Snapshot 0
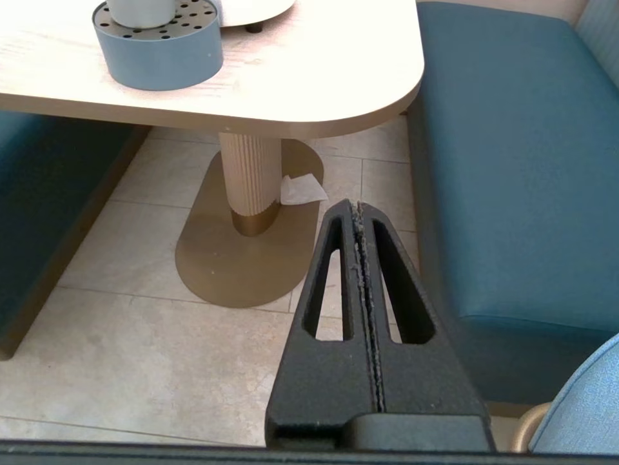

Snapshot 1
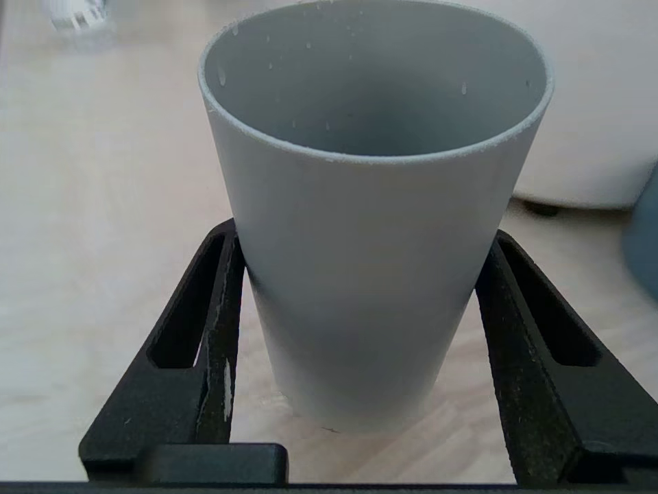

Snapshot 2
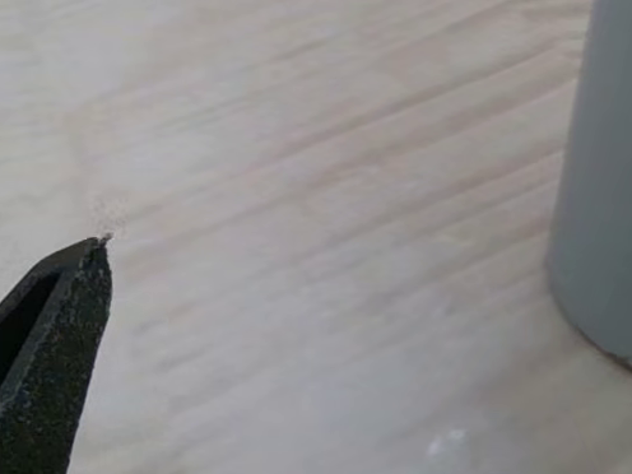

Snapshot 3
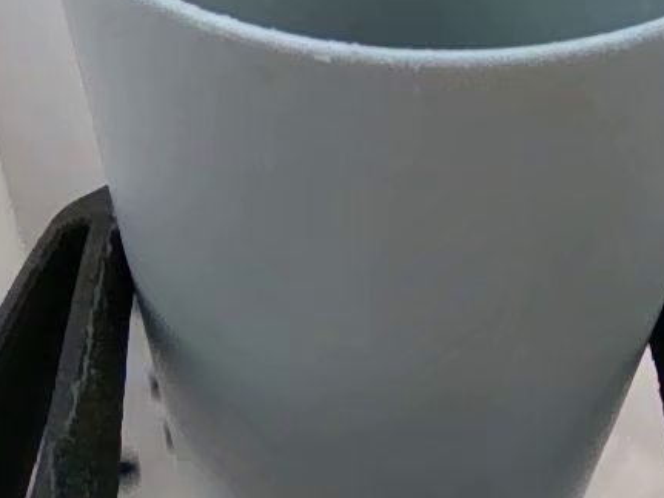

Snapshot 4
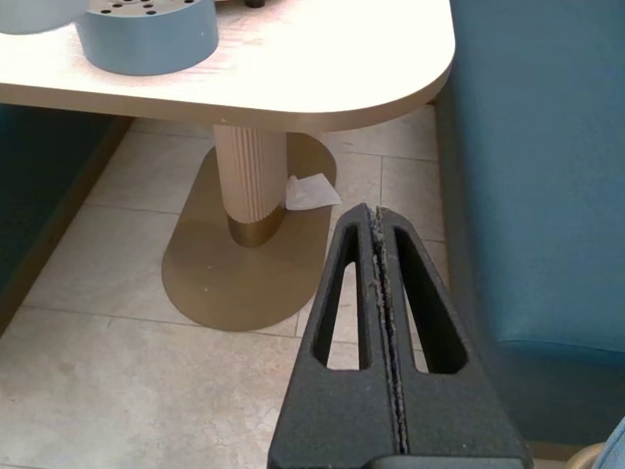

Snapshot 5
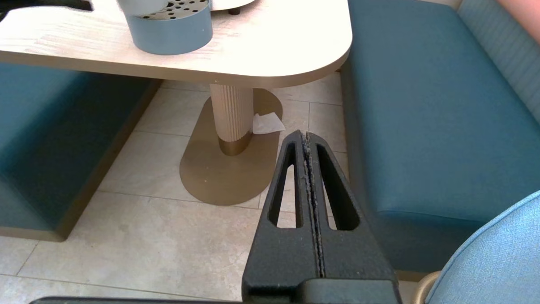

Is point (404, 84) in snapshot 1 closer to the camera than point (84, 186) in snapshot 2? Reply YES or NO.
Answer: YES
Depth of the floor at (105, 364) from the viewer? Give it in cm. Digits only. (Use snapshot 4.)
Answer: 101.1
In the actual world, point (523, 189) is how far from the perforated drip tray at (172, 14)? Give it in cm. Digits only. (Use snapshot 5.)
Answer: 79.4
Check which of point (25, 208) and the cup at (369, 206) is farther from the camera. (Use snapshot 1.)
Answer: point (25, 208)
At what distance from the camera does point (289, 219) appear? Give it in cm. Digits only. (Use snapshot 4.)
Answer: 127.4
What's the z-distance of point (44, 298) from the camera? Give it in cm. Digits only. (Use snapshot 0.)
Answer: 103.2
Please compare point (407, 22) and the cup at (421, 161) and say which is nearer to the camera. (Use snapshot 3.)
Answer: cup at (421, 161)
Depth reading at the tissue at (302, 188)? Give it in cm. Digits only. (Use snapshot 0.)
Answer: 132.4
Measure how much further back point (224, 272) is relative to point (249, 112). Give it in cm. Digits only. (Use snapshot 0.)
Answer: 74.1
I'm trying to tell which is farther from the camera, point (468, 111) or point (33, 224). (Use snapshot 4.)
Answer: point (33, 224)
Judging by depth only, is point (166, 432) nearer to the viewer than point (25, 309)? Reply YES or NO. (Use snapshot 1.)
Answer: YES
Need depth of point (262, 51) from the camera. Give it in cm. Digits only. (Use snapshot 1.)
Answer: 11.0
